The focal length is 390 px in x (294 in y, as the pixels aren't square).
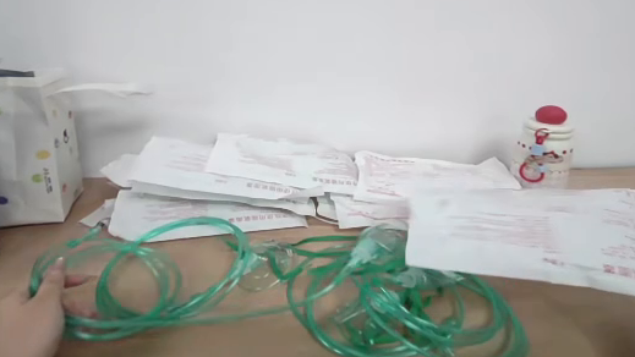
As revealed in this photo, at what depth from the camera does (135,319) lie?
419 millimetres

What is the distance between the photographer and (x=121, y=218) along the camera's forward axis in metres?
0.53

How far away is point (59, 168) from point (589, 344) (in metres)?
0.62

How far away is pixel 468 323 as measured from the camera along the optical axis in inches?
16.93

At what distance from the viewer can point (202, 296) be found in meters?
0.44

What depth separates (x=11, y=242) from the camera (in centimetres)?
52.6

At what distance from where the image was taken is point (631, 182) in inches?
27.55

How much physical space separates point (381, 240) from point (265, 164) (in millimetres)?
209

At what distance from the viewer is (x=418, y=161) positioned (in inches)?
26.69

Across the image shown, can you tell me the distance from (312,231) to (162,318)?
8.01 inches

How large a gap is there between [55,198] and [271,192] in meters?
0.29

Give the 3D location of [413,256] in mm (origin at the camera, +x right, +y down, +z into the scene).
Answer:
(81, 81, 376)

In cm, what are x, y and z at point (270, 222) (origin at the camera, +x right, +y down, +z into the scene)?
(-6.2, 6.9, 55.4)

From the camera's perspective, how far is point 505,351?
407 mm

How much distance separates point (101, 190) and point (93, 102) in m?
0.19

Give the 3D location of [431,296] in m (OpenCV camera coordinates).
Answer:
(0.114, 0.146, 0.462)

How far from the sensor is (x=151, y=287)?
0.47m
